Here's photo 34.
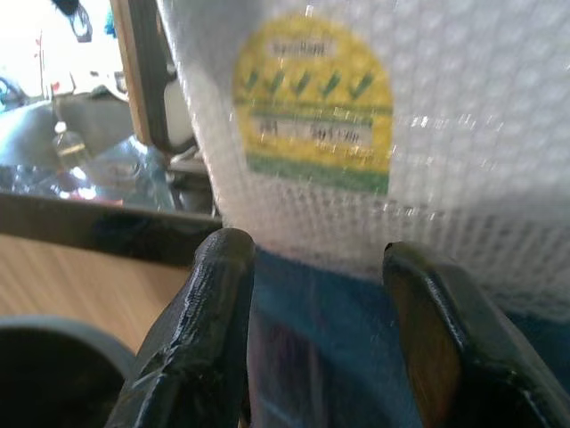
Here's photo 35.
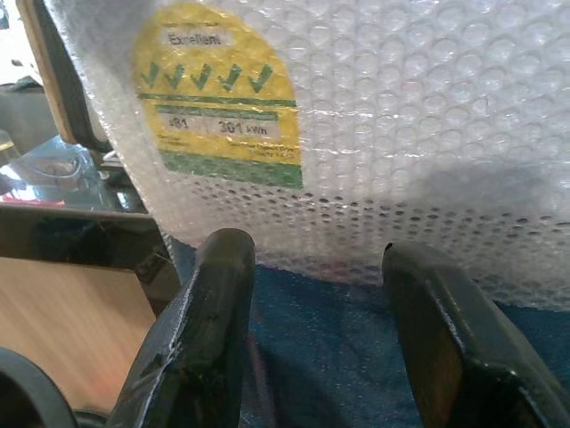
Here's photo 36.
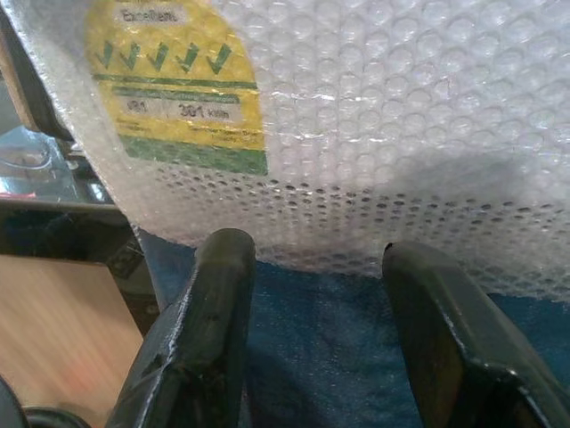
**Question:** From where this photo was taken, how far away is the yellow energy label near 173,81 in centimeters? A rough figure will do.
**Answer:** Maybe 15 cm.

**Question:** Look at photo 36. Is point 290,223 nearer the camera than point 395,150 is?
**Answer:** no

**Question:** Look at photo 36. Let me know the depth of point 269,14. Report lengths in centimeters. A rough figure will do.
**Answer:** Close to 12 cm.

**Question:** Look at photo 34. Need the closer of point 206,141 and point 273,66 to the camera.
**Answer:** Point 273,66 is closest.

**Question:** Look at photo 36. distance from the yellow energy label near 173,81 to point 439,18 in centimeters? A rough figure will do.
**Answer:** roughly 10 cm

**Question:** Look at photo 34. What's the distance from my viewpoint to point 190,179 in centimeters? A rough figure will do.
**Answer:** I'd estimate 47 cm.

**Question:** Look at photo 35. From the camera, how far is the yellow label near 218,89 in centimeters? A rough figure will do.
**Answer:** I'd say 15 cm.

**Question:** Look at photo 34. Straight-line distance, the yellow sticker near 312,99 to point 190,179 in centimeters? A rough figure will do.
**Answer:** Around 34 cm.

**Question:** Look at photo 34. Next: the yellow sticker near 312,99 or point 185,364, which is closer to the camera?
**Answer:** Should be point 185,364.

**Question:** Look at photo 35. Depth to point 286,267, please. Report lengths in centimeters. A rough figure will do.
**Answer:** Maybe 24 cm.

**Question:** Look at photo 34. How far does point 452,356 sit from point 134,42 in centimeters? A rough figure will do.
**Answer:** Straight line: 34 cm.

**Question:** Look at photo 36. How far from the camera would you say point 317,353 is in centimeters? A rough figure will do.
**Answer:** It's roughly 28 cm from the lens.

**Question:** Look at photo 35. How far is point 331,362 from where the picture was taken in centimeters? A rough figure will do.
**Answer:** Maybe 30 cm.

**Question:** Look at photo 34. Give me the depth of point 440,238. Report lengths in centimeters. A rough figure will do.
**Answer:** Approximately 19 cm.

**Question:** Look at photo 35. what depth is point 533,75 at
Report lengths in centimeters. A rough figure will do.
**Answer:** Close to 12 cm.

